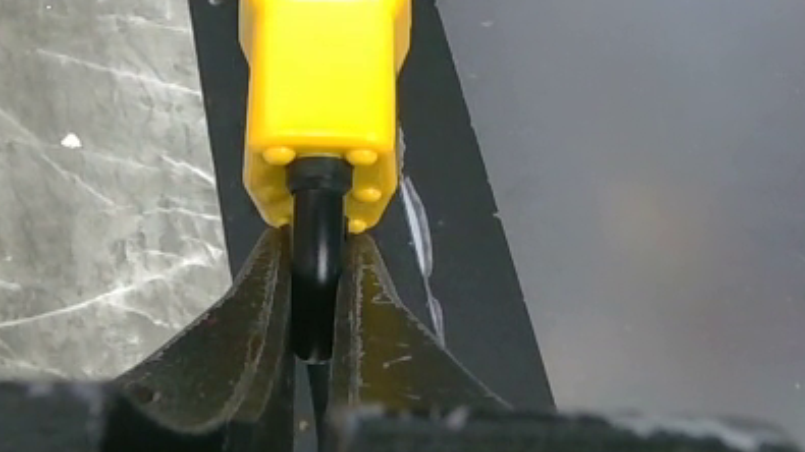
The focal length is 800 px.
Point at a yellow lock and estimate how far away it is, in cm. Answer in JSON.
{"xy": [325, 9], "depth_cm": 12.4}
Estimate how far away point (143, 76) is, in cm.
44.7
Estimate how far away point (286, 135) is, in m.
0.117
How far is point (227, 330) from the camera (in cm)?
9.7
